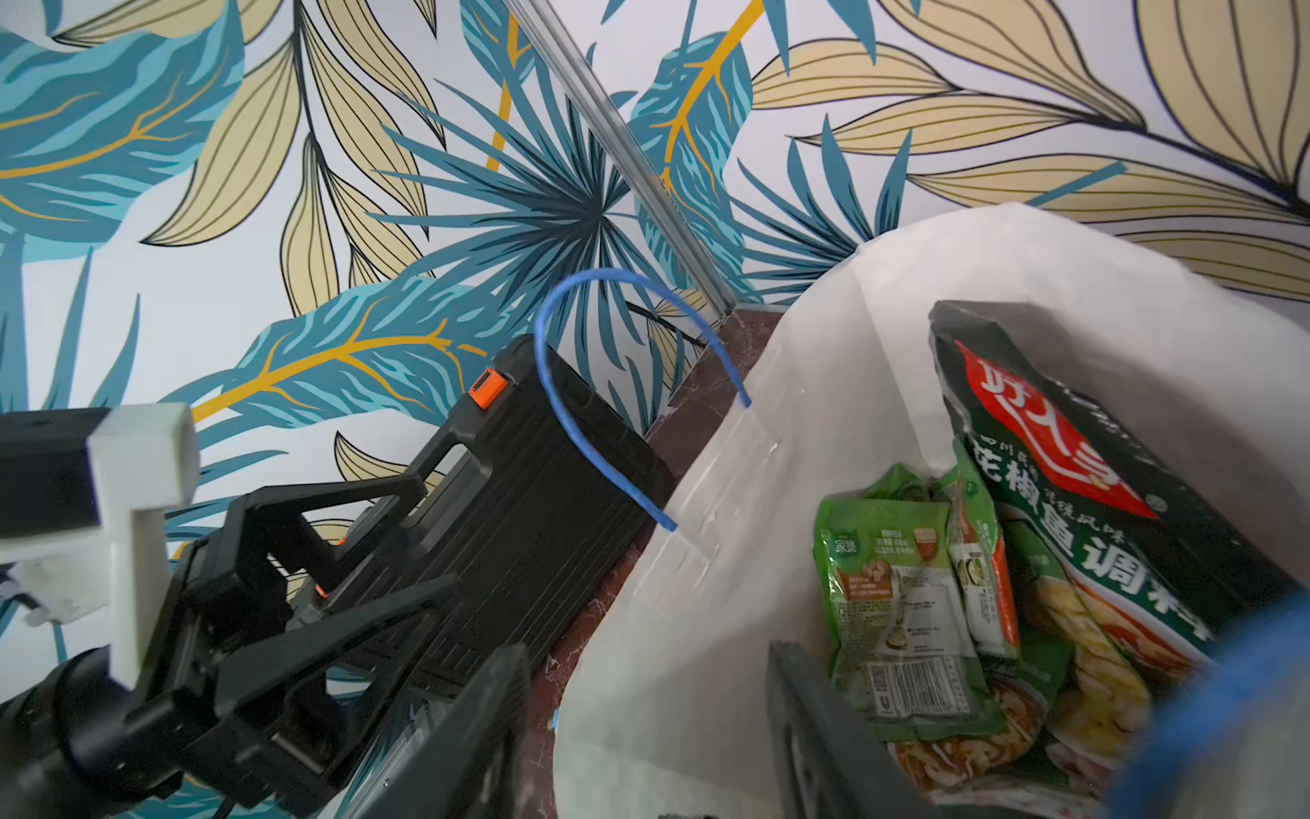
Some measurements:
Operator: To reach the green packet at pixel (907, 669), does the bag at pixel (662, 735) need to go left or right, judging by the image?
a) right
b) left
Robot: a
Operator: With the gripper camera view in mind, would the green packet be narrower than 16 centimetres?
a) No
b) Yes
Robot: b
